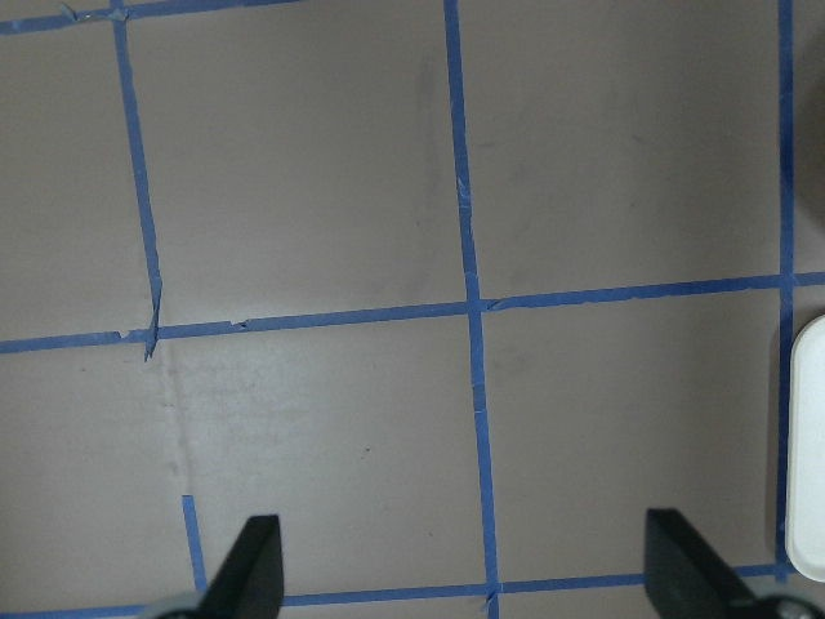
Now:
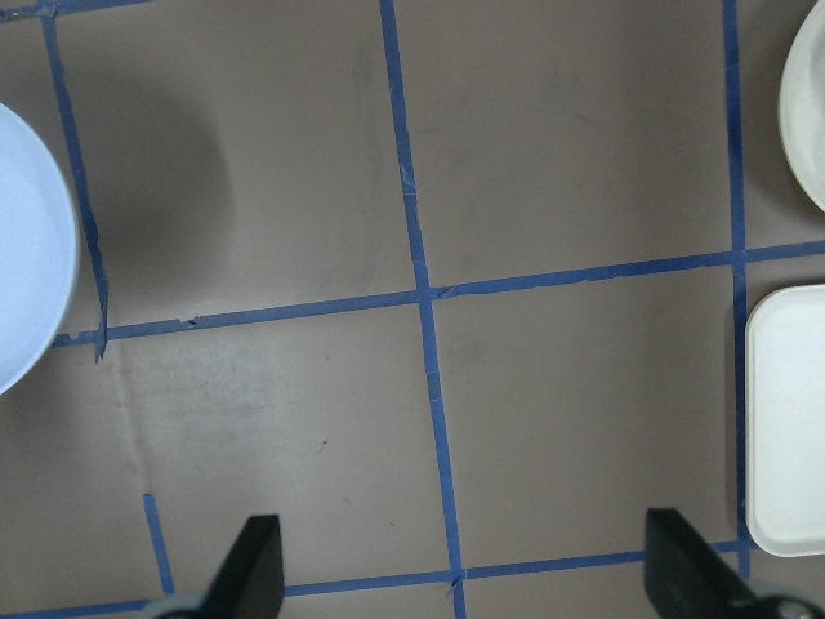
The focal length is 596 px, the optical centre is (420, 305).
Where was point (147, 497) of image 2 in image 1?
[187, 498]
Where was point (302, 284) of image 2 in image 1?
[354, 291]
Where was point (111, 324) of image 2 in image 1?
[162, 323]
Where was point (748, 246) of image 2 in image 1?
[796, 271]
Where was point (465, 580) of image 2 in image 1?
[501, 595]
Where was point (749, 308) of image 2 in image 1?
[795, 332]
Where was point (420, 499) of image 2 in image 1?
[460, 511]
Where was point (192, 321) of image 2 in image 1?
[243, 324]
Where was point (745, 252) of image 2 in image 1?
[793, 276]
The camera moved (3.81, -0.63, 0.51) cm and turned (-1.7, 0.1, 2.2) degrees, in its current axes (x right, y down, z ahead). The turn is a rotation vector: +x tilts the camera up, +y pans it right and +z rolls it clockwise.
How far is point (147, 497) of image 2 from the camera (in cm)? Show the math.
In image 1: (187, 498)
Lens distortion: small
Corrected for the turn = (187, 498) rotated by (1.7, -0.1, -2.2) degrees = (195, 487)
Shift in x = 195 - 147 = 48 px
Pixels from centre = 195 - 420 = -225 px
Depth = (focal length * move right - pixels from centre * move ahead) / shift = (596 * 3.81 - (-225) * 0.51) / 48 = (2270.76 - (-114.75)) / 48 = 2385.51 / 48 = 49.7 cm
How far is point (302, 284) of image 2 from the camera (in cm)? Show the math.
In image 1: (354, 291)
Lens distortion: small
Corrected for the turn = (354, 291) rotated by (1.7, -0.1, -2.2) degrees = (352, 276)
Shift in x = 352 - 302 = 50 px
Pixels from centre = 352 - 420 = -68 px
Depth = (focal length * move right - pixels from centre * move ahead) / shift = (596 * 3.81 - (-68) * 0.51) / 50 = (2270.76 - (-34.68)) / 50 = 2305.44 / 50 = 46.1 cm
